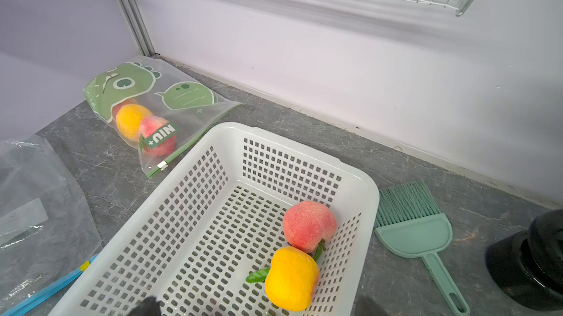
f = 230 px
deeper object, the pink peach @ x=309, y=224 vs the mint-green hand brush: the mint-green hand brush
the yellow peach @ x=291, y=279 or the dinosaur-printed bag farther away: the dinosaur-printed bag
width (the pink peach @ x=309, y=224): 72 millimeters
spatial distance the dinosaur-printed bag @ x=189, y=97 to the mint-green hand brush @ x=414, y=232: 506 millimeters
